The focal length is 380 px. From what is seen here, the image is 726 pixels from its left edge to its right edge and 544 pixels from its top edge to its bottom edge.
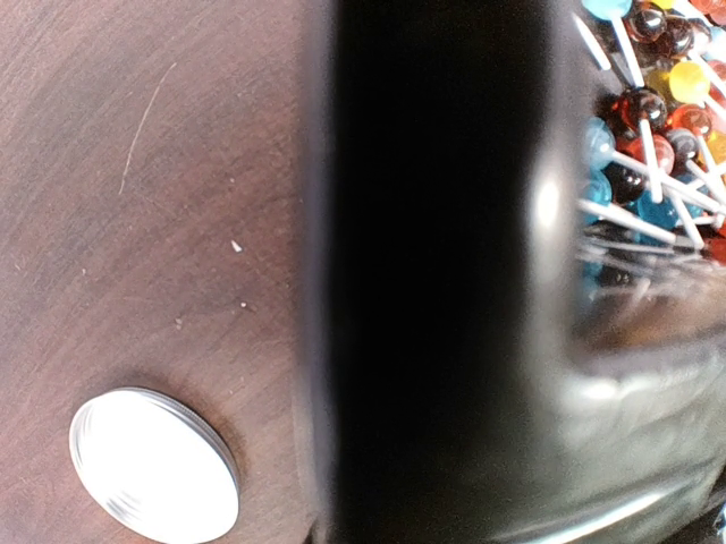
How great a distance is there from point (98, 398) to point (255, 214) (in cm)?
10.7

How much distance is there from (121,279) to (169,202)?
38 mm

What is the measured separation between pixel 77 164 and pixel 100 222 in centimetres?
2.8

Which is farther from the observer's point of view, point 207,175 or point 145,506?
point 145,506

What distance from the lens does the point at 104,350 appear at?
0.136m

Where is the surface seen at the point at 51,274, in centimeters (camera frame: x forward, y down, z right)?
(12.8, -0.4, -14.2)

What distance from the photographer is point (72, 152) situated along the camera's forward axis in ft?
0.391

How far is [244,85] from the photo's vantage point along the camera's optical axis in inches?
4.80

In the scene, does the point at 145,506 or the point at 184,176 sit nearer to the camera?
the point at 184,176

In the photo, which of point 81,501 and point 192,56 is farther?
point 81,501

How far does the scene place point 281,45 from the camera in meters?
0.120

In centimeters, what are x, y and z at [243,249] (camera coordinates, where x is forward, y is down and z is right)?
(13.3, -1.2, -4.7)

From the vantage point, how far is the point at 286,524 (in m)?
0.158

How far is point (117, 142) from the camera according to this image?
0.397 feet

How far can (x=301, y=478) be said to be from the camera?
0.153 meters

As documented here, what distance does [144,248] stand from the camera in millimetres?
130

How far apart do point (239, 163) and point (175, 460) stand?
0.132 m

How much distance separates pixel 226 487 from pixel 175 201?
121mm

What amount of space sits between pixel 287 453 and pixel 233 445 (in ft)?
0.079

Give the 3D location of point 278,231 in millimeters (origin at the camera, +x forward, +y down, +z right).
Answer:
(133, -19, -34)

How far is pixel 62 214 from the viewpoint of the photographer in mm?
124
